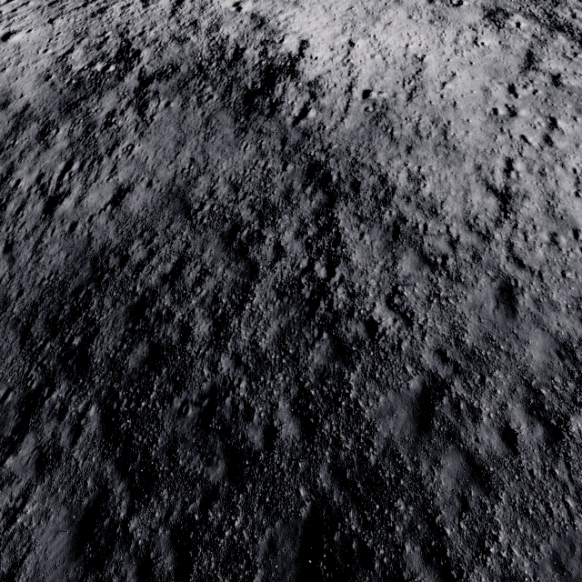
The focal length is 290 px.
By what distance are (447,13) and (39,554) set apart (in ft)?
105

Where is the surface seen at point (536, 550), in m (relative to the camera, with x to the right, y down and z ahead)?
(5.13, 5.41, 6.07)

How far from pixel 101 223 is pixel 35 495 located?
9.21m

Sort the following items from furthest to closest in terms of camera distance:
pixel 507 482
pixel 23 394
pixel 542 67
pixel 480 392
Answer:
pixel 542 67 > pixel 23 394 > pixel 480 392 > pixel 507 482

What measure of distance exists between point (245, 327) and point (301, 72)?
1437cm

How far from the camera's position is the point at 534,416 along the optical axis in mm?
7164

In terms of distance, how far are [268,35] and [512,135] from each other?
15.1m

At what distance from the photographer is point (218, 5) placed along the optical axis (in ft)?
67.4

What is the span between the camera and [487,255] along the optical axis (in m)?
9.37

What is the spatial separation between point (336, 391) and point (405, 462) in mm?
2277

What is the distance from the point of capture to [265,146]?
1280 centimetres

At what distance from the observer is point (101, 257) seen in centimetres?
1108

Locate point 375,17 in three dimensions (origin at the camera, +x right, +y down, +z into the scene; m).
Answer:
(5.44, -17.68, 18.83)

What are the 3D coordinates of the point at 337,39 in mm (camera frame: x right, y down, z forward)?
(2786, -14959, 17312)

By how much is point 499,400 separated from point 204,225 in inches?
425

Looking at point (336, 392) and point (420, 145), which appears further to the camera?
point (420, 145)

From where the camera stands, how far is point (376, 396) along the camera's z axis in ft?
25.6

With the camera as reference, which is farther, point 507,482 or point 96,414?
point 96,414

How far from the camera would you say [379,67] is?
15453 millimetres

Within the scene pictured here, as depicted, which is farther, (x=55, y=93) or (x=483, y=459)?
(x=55, y=93)

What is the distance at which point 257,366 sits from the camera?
8.60 m

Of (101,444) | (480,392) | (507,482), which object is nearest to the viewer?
(507,482)

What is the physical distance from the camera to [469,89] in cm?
1412
